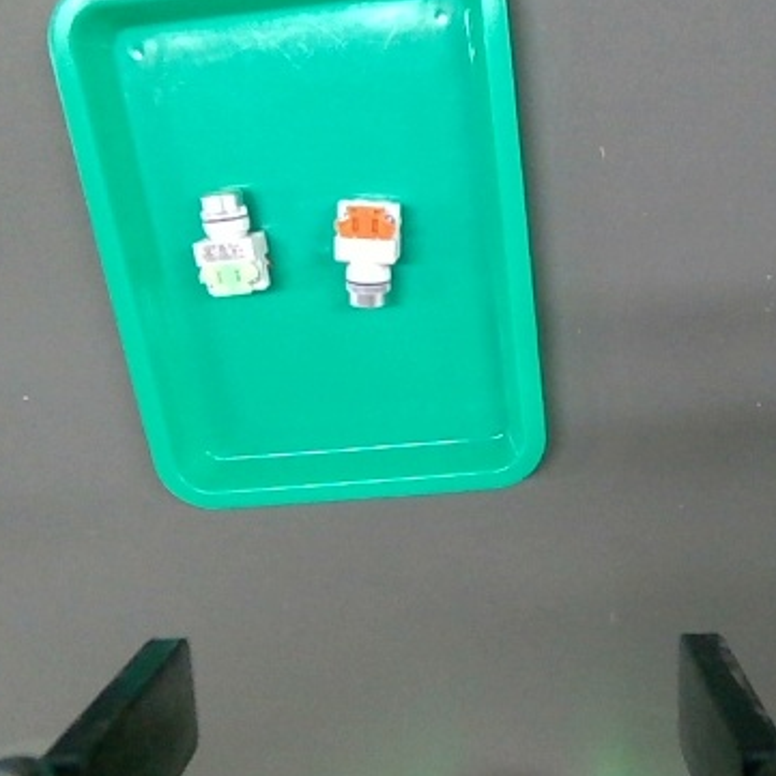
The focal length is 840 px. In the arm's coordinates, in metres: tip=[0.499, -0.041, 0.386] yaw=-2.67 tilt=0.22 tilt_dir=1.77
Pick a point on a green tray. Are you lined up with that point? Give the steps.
Green tray: at (306, 82)
Where the gripper would land: (509, 304)
Gap right in the image ≈ -0.123 m
Gap up in the image ≈ 0.133 m
Image right, in the arm's axes = (cos(yaw), sin(yaw)) = (cos(-2.67), sin(-2.67)) = (-0.891, -0.454)
Image up, in the arm's axes = (-sin(yaw), cos(yaw)) = (0.454, -0.891)
Move = gap right × image right + gap up × image up = -0.123 × (-0.891, -0.454) + 0.133 × (0.454, -0.891) = (0.170, -0.063) m
Target = tip + move = (0.499, -0.041) + (0.170, -0.063) = (0.669, -0.104) m
Distance to move = √(0.170² + (-0.063)²) = 0.181 m
Lined up (within 0.02 m)? 0.181 ≥ 0.02, so no
